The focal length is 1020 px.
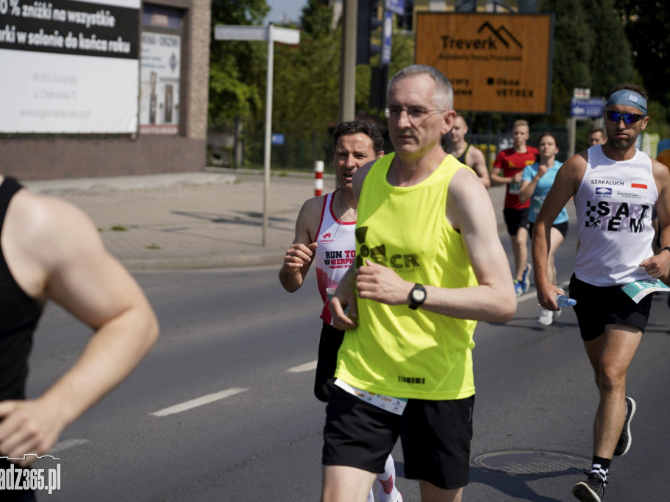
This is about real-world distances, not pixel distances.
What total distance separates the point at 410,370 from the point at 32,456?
1506 millimetres

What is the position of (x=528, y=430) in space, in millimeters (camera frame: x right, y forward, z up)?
(1194, 6280, -1105)

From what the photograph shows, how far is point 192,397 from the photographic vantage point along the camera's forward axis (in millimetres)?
6760

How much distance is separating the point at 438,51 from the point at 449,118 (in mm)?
25302

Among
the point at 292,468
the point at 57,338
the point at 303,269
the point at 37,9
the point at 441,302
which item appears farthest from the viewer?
the point at 37,9

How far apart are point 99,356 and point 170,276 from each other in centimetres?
1034

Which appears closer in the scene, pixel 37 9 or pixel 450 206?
pixel 450 206

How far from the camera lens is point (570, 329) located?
990 cm

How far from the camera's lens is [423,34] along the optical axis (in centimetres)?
2818

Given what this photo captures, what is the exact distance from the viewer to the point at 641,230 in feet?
17.6

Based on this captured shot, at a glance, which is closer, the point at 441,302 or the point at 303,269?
the point at 441,302

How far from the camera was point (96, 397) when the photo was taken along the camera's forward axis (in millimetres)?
2203

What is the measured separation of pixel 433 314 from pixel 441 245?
0.78 feet

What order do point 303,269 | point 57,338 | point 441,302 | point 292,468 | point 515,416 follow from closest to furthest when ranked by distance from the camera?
1. point 441,302
2. point 303,269
3. point 292,468
4. point 515,416
5. point 57,338

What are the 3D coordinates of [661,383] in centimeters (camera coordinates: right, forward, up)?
(246, 770, -100)

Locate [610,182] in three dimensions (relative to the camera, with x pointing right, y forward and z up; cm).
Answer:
(144, 532, 36)

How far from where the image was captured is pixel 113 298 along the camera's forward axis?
7.39 ft

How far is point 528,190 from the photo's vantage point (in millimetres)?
11189

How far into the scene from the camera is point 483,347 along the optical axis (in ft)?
29.1

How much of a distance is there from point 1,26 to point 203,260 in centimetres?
1168

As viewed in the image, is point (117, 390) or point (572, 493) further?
point (117, 390)

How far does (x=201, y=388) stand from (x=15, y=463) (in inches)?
189

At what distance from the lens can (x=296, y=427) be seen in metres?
6.18
